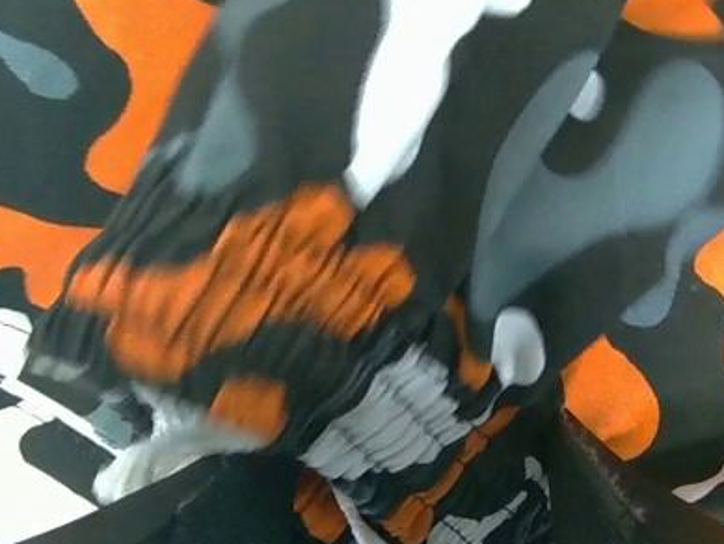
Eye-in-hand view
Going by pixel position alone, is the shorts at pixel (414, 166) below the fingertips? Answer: No.
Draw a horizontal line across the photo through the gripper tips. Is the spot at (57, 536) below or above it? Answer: Below.
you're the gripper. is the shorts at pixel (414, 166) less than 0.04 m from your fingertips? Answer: No.
